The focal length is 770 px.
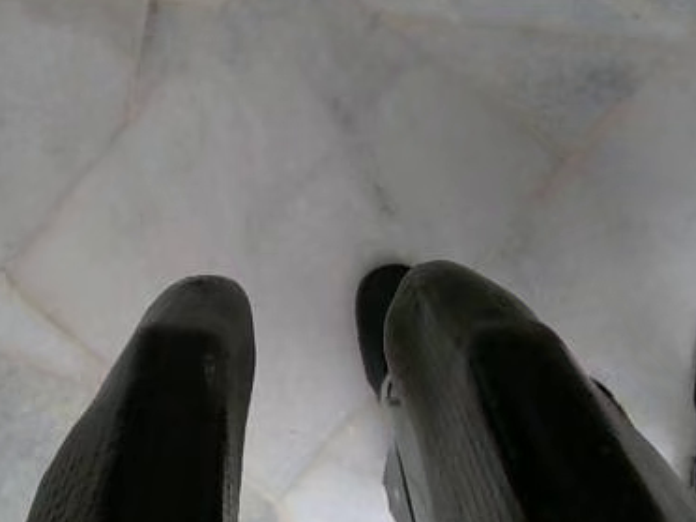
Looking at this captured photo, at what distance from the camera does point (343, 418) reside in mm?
663

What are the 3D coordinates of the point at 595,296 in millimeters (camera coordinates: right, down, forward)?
(207, 30, 664)

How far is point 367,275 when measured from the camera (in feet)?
2.182

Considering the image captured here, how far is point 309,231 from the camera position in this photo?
2.182ft

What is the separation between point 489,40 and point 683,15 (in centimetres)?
16.3

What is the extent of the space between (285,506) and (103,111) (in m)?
0.387

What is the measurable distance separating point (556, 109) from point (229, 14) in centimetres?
29.7

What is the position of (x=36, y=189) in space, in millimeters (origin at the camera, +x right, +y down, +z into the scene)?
(-284, -65, 668)

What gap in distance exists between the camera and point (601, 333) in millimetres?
664

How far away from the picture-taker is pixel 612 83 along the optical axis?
0.667 metres

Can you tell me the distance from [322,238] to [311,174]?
5.7 cm

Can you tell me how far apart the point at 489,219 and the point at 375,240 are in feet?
0.322

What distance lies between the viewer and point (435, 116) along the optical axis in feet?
2.184

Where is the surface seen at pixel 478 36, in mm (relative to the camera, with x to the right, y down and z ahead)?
(111, -193, 666)

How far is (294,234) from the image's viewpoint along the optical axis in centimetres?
66.5

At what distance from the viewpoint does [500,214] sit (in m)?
0.664

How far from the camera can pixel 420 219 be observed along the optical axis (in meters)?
0.665

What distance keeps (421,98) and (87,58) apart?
0.304 meters
